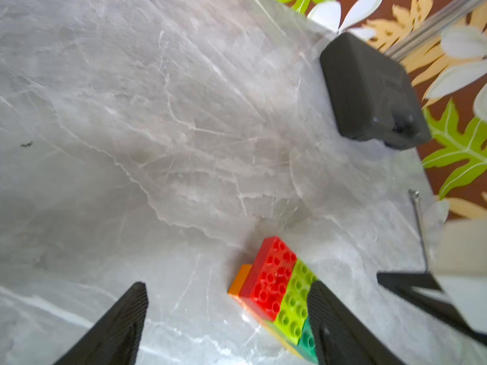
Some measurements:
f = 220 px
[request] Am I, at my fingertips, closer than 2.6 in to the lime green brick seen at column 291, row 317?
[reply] No
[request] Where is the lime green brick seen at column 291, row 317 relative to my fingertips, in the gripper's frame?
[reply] Right by 2.3 in; down by 4.4 in; forward by 2.3 in
